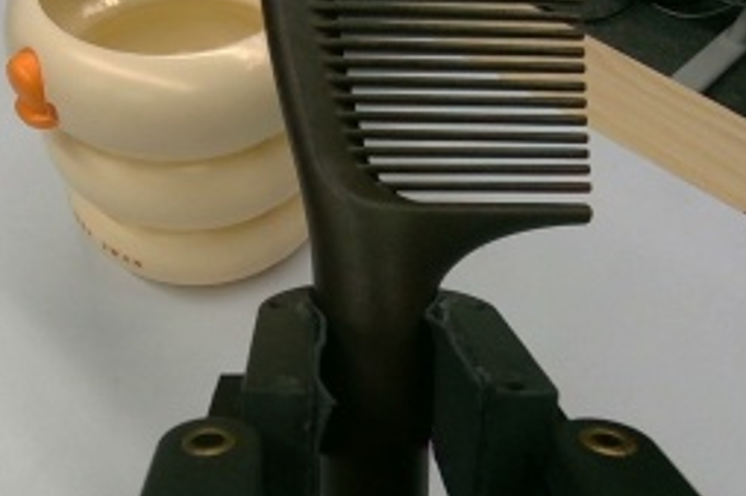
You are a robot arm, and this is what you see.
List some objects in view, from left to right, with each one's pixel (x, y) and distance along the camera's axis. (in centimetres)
- cream ceramic cup: [221, 192]; 19.7 cm
- cream ceramic cup: [233, 253]; 22.4 cm

